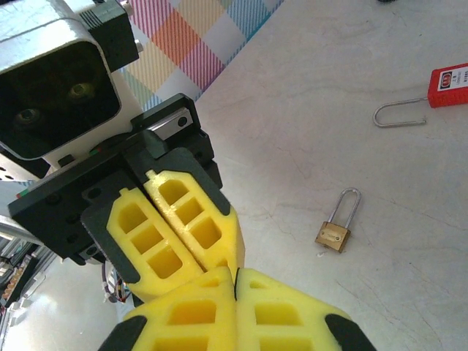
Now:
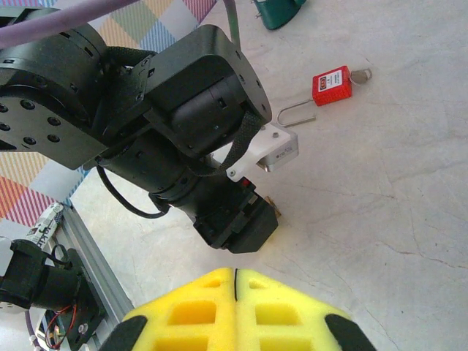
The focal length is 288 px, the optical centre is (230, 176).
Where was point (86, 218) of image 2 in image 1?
hidden
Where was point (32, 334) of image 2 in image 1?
[104, 281]
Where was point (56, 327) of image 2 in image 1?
[123, 281]
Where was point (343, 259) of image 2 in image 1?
[436, 303]
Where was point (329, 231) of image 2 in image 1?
[422, 265]
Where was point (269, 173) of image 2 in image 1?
[354, 178]
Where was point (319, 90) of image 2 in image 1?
[439, 88]
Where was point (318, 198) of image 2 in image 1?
[413, 222]
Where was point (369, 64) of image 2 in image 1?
out of view
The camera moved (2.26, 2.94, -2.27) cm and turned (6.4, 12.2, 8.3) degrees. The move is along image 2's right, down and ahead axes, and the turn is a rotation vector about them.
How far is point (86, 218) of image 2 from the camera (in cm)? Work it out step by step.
In image 1: hidden, so can't triangulate
Depth: about 59.3 cm
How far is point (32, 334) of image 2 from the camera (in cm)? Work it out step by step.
In image 1: (104, 281)
Lens distortion: small
Without the rotation = (104, 281) rotated by (-6.4, -12.2, -8.3) degrees = (35, 361)
Shift in y = 361 - 334 = 27 px
Pixels from centre = 361 - 176 = 185 px
Depth = (focal length * move down - pixels from centre * move ahead) / shift = (288 * 2.94 - 185 * (-2.27)) / 27 = (846.72 - (-419.95)) / 27 = 1266.67 / 27 = 46.9 cm
